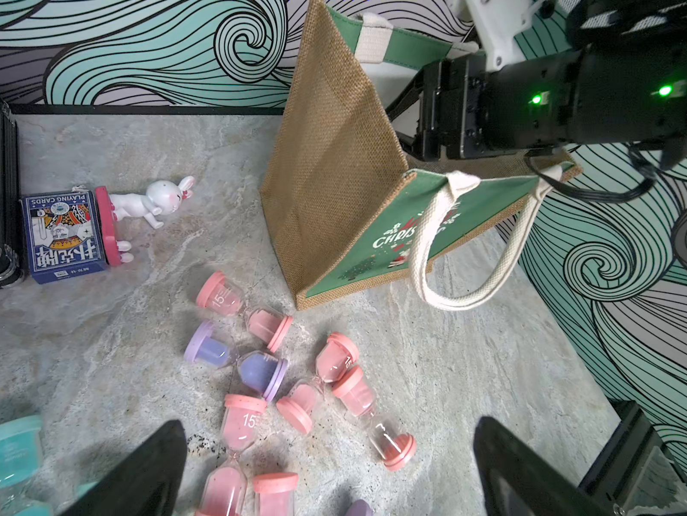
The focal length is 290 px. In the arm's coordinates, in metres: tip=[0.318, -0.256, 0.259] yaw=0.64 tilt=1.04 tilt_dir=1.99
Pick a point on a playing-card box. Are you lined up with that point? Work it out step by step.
Playing-card box: at (62, 232)
Going straight down, the gripper lands at: (246, 437)
Gap right in the picture ≈ -0.211 m
Gap up in the picture ≈ 0.173 m
Picture right, in the arm's axes = (cos(yaw), sin(yaw)) = (cos(0.64), sin(0.64)) = (0.802, 0.597)
Picture up, in the arm's axes = (-sin(yaw), cos(yaw)) = (-0.597, 0.802)
Move = gap right × picture right + gap up × picture up = -0.211 × (0.802, 0.597) + 0.173 × (-0.597, 0.802) = (-0.273, 0.013) m
Goal = tip + move = (0.318, -0.256) + (-0.273, 0.013) = (0.045, -0.243) m
Distance to move = √((-0.273)² + 0.013²) = 0.273 m
Lined up (within 0.02 m)? 0.273 ≥ 0.02, so no
